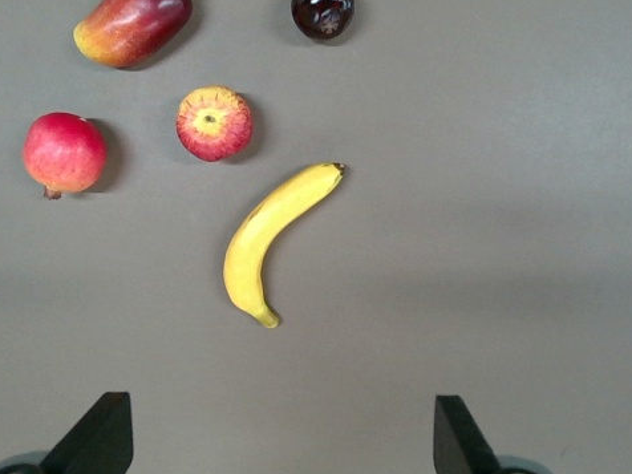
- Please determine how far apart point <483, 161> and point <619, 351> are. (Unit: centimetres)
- about 26.3 cm
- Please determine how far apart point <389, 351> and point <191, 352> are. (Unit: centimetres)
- about 22.4 cm
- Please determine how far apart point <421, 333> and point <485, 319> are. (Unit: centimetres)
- about 7.2 cm
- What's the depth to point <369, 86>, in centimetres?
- about 53.4 cm
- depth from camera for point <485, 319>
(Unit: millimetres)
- about 569 mm
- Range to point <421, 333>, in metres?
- about 0.574 m
